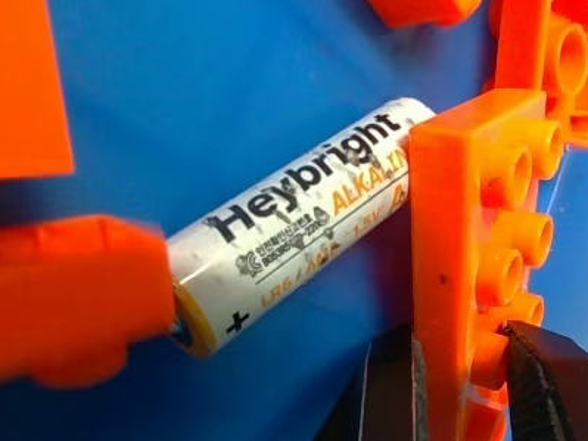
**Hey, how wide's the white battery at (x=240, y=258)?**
Around 1.4 centimetres.

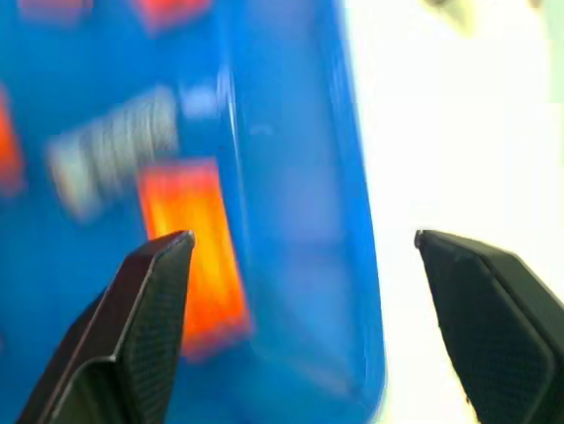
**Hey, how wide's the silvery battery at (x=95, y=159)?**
Around 2.5 centimetres.

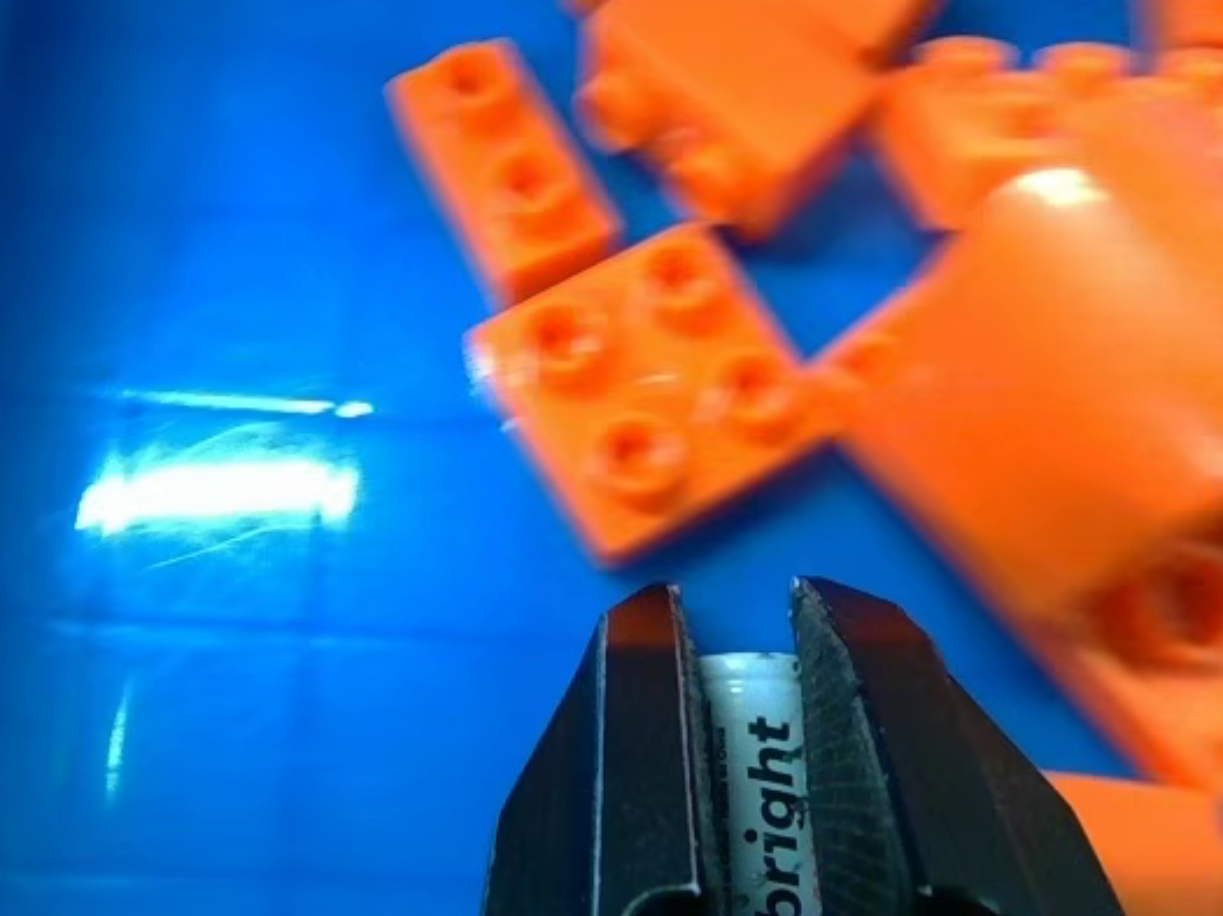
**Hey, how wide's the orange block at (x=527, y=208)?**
Around 1.8 centimetres.

